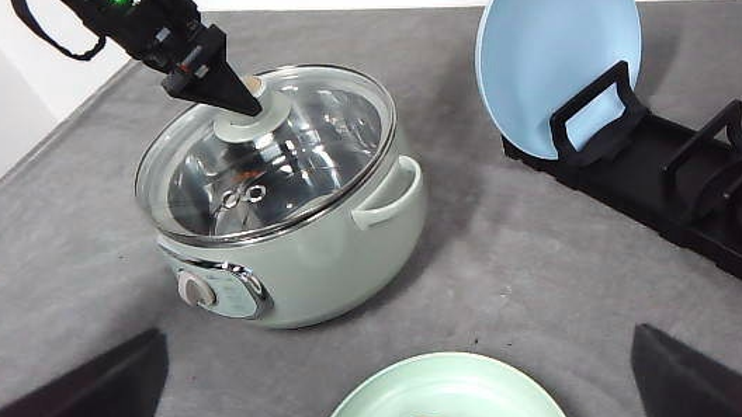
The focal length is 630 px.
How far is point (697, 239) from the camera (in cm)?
53.0
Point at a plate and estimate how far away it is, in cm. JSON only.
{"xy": [561, 20], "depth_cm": 62.8}
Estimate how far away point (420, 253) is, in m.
0.620
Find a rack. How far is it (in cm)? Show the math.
Position in the image: (671, 174)
Edge pixels: (668, 238), (740, 101)
Size in the image = √((740 − 668)² + (238 − 101)²) = 155 px
Real size ≈ 13.1 cm
Depth = focal length × real size ÷ size in the image = 630 × 13.1 ÷ 155 = 53.2 cm
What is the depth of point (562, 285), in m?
0.553
